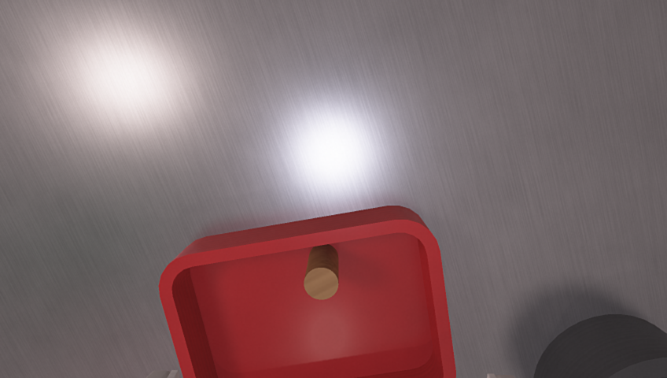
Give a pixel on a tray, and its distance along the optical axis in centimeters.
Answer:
(301,330), 27.8 centimeters

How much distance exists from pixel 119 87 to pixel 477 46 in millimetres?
219

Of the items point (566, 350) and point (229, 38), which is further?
point (566, 350)

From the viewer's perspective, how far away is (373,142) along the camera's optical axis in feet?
0.832

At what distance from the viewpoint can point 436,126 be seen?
0.823ft

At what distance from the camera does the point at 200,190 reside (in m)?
0.261

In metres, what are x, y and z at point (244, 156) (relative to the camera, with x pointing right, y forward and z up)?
(-0.057, 0.256, 0.021)

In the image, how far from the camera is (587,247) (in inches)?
10.48

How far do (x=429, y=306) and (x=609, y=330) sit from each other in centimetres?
11.7

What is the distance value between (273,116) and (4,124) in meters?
0.170

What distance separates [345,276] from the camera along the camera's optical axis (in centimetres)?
26.9

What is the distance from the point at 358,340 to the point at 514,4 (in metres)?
0.235

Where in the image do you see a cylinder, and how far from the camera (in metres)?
(322,272), 0.226 metres

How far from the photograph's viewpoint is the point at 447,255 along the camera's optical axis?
0.269 m

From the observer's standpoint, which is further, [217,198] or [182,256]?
[217,198]

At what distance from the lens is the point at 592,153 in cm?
25.3

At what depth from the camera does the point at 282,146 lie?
0.255 metres

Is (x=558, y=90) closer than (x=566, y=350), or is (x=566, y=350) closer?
(x=558, y=90)

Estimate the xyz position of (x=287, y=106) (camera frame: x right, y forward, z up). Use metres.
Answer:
(-0.029, 0.250, 0.051)
